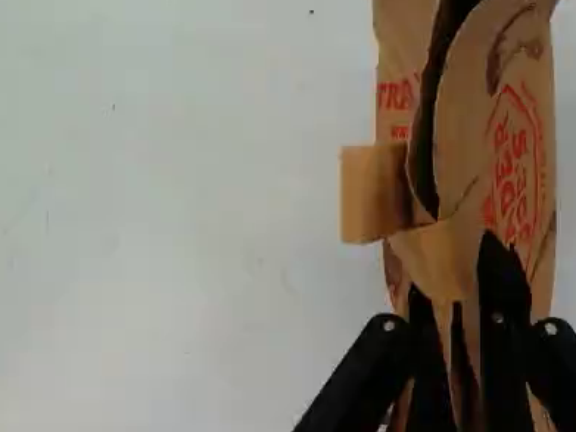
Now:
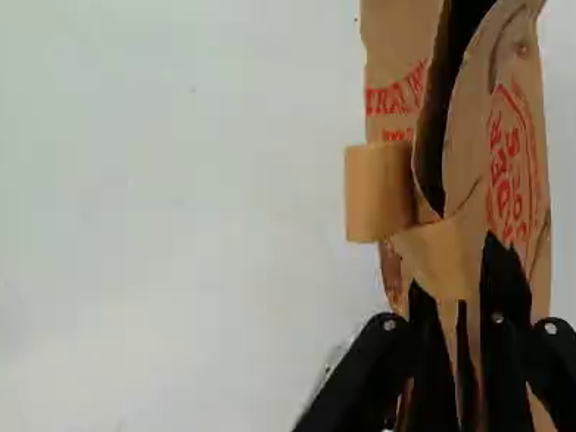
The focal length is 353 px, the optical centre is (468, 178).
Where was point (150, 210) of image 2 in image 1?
[81, 250]
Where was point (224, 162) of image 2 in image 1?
[161, 194]
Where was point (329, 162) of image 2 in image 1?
[289, 192]
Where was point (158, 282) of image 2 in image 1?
[99, 332]
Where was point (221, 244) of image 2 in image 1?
[167, 289]
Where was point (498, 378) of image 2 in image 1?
on the gripper
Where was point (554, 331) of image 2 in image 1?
on the gripper
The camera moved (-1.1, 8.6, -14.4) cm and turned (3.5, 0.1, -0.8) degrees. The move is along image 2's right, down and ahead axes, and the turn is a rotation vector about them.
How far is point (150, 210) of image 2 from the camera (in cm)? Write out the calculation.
In image 1: (81, 250)
Lens distortion: too large to triangulate
Estimated depth ~ 73.2 cm
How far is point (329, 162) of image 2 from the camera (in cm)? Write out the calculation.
In image 1: (289, 192)
Lens distortion: small
Without the rotation = (289, 192) rotated by (-3.5, -0.1, 0.8) degrees = (287, 211)
Parallax in y = 211 - 162 = 49 px
Pixels from centre = 211 - 178 = 33 px
Depth = (focal length * move down - pixels from centre * move ahead) / parallax = (353 * 8.6 - 33 * (-14.4)) / 49 = (3035.8 - (-475.2)) / 49 = 3511 / 49 = 71.7 cm
